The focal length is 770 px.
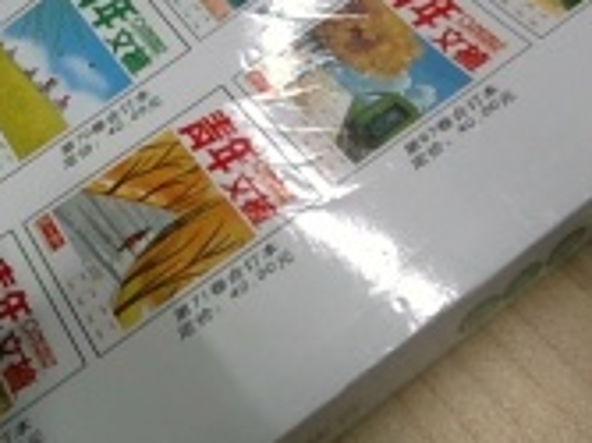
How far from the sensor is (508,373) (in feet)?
0.342

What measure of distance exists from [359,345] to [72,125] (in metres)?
0.055

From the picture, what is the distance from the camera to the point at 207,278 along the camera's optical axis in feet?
0.324

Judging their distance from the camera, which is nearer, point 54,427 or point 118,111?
point 54,427

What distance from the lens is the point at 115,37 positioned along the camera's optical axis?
12.0cm

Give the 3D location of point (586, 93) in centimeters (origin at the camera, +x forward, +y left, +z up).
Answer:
(10.1, -3.8, 1.7)

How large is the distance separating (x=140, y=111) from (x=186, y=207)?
1.9 cm

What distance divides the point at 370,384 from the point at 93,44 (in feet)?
0.223

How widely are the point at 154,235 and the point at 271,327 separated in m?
0.021

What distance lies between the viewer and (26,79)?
11.9 cm

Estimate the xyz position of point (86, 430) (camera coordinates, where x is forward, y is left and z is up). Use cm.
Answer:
(9.3, 2.5, -2.5)

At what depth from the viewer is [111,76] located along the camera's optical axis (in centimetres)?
11.7

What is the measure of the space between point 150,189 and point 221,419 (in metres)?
0.034

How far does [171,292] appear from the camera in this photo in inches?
3.89

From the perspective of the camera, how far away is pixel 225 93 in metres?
0.112

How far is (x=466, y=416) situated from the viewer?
10.3 centimetres

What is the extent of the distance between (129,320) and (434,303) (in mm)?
38

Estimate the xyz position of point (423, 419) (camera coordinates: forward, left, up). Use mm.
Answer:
(104, -16, -26)

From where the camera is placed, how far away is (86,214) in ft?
0.349
